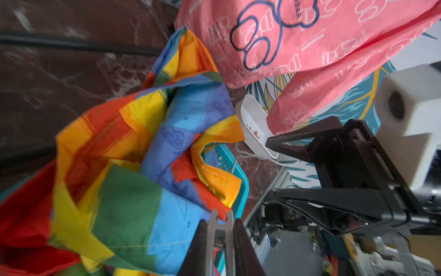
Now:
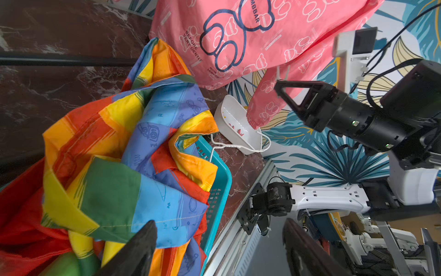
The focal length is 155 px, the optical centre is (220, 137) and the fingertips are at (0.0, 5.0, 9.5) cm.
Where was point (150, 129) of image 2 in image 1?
[174, 134]
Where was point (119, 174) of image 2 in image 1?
[138, 187]
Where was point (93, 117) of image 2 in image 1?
[113, 115]
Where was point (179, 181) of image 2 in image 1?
[200, 195]
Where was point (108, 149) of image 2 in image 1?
[126, 152]
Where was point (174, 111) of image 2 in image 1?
[201, 114]
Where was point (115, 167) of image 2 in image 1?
[134, 178]
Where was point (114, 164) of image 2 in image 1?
[133, 174]
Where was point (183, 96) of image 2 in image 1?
[210, 97]
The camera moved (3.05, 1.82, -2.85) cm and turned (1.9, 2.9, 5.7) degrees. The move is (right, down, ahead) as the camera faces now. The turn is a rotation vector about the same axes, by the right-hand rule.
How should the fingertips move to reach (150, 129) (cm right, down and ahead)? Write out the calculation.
Match in image 1: (174, 134)
Lens distortion: small
Without the rotation = (174, 134) rotated by (-1.9, -2.9, -5.7) degrees = (166, 144)
Parallax in x = 166 - 150 = 16 px
Pixels from centre = 166 - 220 = -54 px
Depth = (focal length * move right - pixels from centre * move ahead) / parallax = (155 * 3.05 - (-54) * (-2.85)) / 16 = (472.75 - 153.9) / 16 = 318.85 / 16 = 19.9 cm
Right of the camera = (x - centre x) * depth / focal length = (150 - 220) * 19.9 / 155 = -9.0 cm
Down from the camera = (y - centre y) * depth / focal length = (129 - 137) * 19.9 / 155 = -1.0 cm
Offset = (right, down, depth) - fingertips = (-9.0, -1.0, 19.9) - (0.0, 5.0, 9.5) = (-9.0, -6.0, 10.4) cm
If I closed now, would that point be between the fingertips? no
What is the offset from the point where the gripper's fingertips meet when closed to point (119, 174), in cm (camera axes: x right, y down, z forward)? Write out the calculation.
Match in image 1: (138, 187)
Lens distortion: small
Without the rotation = (138, 187) rotated by (-1.9, -2.9, -5.7) degrees = (133, 203)
Parallax in y = 203 - 174 = 29 px
Pixels from centre = 203 - 137 = 66 px
Depth = (focal length * move down - pixels from centre * move ahead) / parallax = (155 * 1.82 - 66 * (-2.85)) / 29 = (282.1 - (-188.1)) / 29 = 470.2 / 29 = 16.2 cm
Right of the camera: about -10.6 cm
Down from the camera: about 3.6 cm
Offset = (right, down, depth) - fingertips = (-10.6, 3.6, 16.2) - (0.0, 5.0, 9.5) = (-10.6, -1.4, 6.7) cm
If I closed now, would that point be between the fingertips? no
